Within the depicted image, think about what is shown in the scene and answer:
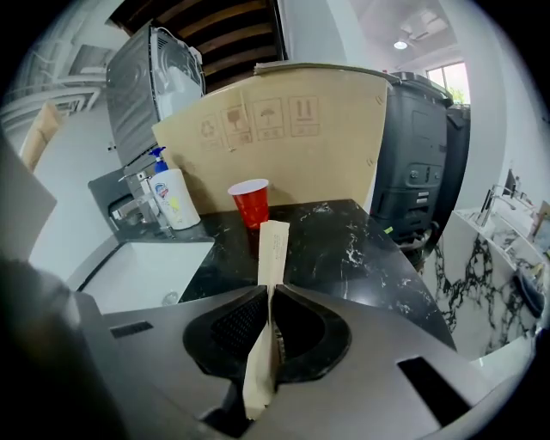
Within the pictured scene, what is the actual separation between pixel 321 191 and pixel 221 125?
24.3 cm

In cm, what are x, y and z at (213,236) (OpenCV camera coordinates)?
(-12.4, 3.5, 25.0)

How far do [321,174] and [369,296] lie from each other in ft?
0.731

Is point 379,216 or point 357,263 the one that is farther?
point 379,216

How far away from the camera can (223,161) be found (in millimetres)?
248

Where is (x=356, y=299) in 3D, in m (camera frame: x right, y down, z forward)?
(0.093, 0.091, 0.120)

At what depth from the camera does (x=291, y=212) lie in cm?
27.3

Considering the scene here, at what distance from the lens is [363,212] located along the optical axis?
0.738ft

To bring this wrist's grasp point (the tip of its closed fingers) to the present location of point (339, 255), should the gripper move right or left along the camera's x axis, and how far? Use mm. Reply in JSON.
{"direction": "right", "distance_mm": 93}

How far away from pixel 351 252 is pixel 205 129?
12.90 inches

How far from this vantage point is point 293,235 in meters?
0.213

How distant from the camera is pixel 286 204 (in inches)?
11.94

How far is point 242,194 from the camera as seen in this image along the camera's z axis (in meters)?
0.201

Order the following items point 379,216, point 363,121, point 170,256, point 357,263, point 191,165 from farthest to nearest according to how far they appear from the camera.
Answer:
1. point 379,216
2. point 191,165
3. point 170,256
4. point 363,121
5. point 357,263

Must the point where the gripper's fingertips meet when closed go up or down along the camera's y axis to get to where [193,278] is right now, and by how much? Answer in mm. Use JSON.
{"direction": "down", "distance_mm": 37}

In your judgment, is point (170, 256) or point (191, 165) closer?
point (170, 256)

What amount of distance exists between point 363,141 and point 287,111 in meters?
0.149

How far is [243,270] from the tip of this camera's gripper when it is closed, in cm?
7.6

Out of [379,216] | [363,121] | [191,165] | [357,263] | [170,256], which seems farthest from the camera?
[379,216]

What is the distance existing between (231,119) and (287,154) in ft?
0.400

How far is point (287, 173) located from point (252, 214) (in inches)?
4.36

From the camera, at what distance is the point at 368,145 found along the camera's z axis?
0.643 feet

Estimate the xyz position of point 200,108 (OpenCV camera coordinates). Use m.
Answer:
(-0.138, -0.208, 0.178)

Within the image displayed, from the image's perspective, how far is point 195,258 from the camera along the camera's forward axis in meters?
0.207

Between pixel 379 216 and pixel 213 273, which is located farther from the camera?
pixel 379 216

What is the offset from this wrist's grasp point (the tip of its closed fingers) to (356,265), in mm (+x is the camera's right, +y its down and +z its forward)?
(109, 4, 35)

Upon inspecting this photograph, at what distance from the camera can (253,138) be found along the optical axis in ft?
0.703
